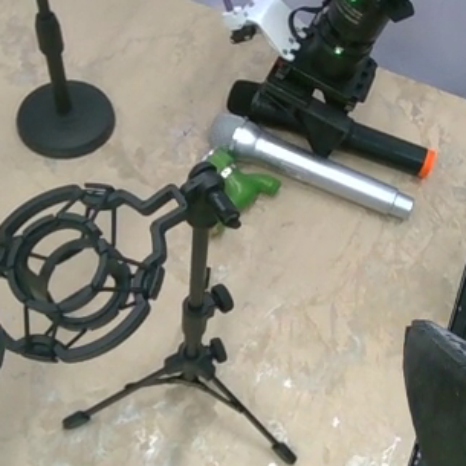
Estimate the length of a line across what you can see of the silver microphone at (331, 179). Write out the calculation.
True size ≈ 23.2 cm
Opposite edges: (212, 125), (408, 215)
Apparent size = √((408 - 212)² + (215 - 125)²) = 216 px
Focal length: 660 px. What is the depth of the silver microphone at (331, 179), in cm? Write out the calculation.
Distance = focal length · true size / apparent size = 660 · 23.2 / 216 = 70.9 cm
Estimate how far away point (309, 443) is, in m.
0.576
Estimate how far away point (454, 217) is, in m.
0.729
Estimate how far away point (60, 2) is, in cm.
87.5
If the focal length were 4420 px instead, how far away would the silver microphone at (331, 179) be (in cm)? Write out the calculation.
Distance = focal length · true size / apparent size = 4420 · 23.2 / 216 = 474.7 cm
